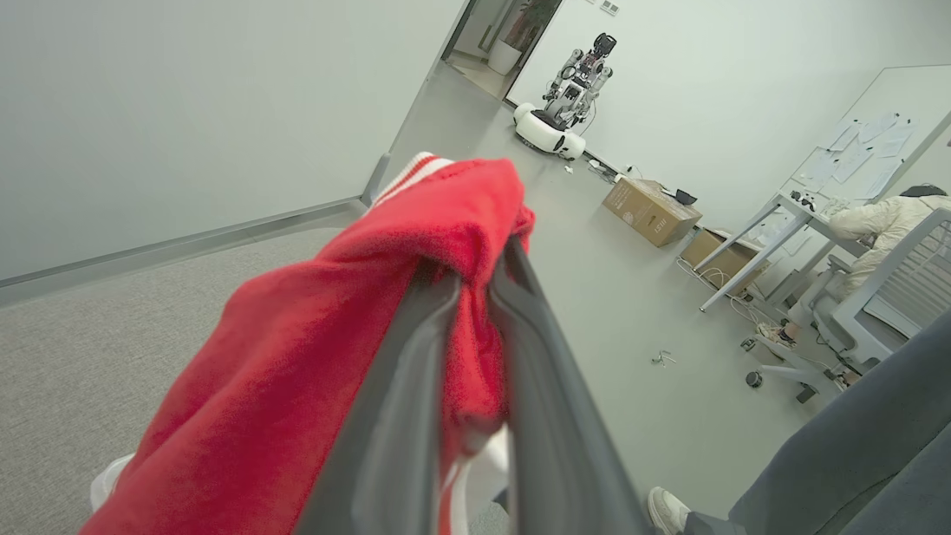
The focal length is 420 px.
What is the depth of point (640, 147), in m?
3.468
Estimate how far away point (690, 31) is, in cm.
319.0
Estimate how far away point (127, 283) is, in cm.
38.4
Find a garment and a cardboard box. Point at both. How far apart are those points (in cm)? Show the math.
Garment: pixel (863, 224), depth ≈ 184.7 cm
Cardboard box: pixel (662, 219), depth ≈ 282.8 cm
Difference in the image plane ≈ 46.3 cm
Depth difference = 282.8 − 184.7 = 98.1 cm
Distance = √(difference in the image plane² + depth difference²) = √(46.3² + 98.1²) = 108.5 cm
